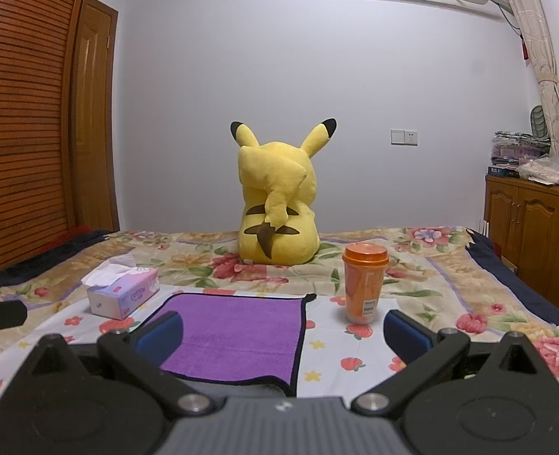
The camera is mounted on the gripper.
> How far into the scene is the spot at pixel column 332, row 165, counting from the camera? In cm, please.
~178.3 cm.
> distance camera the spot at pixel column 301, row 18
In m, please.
~1.591 m.
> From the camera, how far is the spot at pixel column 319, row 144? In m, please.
~0.937 m.
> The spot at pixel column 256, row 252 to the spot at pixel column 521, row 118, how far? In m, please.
~1.981 m.
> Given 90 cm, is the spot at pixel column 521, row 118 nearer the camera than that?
No.
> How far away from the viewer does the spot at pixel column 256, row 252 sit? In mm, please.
~845 mm.
